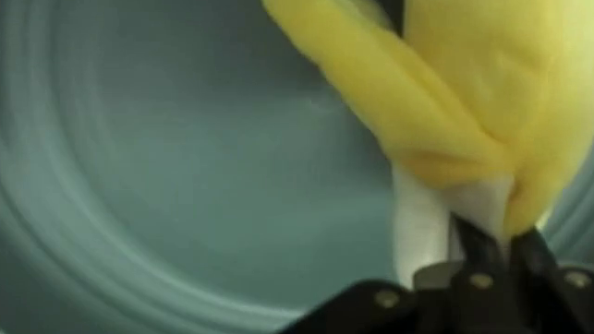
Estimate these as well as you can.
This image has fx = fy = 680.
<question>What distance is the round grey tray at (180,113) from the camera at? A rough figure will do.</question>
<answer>9 inches</answer>
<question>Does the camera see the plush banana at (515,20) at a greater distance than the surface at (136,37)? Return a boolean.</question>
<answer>False</answer>
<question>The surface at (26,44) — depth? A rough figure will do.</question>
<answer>8 inches</answer>
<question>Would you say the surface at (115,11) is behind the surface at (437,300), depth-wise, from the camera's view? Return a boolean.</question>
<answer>True</answer>
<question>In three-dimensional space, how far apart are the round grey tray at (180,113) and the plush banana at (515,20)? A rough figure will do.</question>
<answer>5 inches</answer>
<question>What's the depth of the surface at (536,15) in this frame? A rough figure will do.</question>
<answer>5 inches</answer>
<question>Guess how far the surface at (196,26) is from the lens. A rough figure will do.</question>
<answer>8 inches</answer>
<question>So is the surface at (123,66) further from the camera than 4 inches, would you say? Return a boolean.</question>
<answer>True</answer>
